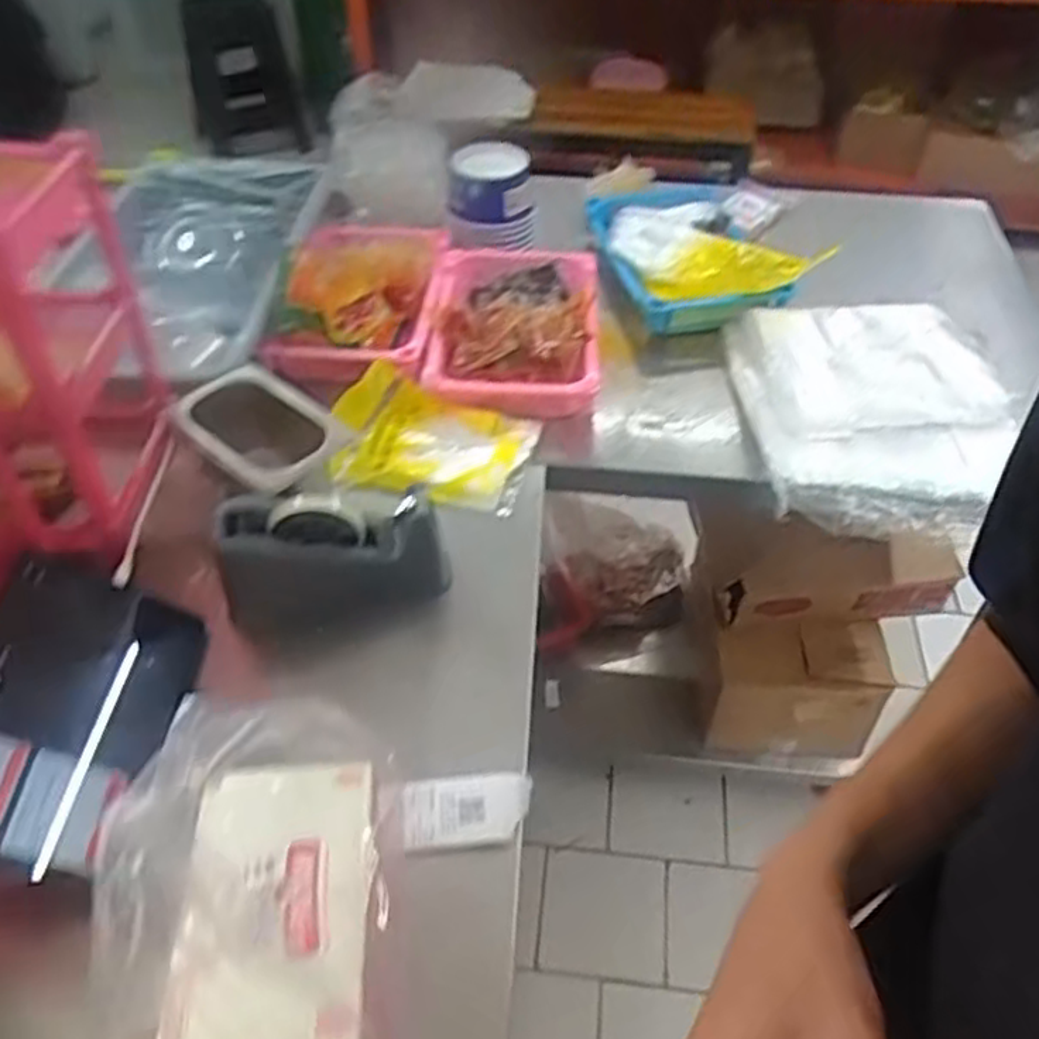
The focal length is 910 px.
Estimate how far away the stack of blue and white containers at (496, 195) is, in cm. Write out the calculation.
Endpoints: (491, 141), (491, 248)
Physical size ≈ 14.1 cm
Apparent size = 248 − 141 = 107 px
Depth = focal length × physical size ÷ apparent size = 910 × 14.1 ÷ 107 = 119.9 cm
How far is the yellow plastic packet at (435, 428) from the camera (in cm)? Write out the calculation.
Endpoints: (332, 406), (516, 482)
Physical size ≈ 20.8 cm
Apparent size = √((516 − 332)² + (482 − 406)²) = 199 px
Depth = focal length × physical size ÷ apparent size = 910 × 20.8 ÷ 199 = 95.1 cm
